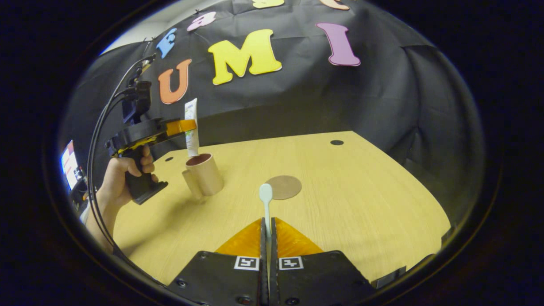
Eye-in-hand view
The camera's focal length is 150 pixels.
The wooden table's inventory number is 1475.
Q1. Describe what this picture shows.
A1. A fisheye view shows a gripper holding a toothbrush over a light wooden table with a cup and a round coaster, while a hand-held gripper on the left holds a white tube, and colourful letters hang on a black backdrop.

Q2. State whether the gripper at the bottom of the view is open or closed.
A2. Closed, on a toothbrush

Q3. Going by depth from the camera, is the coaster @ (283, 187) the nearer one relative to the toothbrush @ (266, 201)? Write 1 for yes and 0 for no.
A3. 0

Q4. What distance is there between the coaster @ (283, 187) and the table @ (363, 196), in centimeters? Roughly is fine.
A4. 18 centimeters

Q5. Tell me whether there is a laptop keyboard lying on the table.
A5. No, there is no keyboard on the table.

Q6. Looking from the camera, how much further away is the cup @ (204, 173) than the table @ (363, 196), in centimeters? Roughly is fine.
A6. 6 centimeters

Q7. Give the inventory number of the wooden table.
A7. 1475

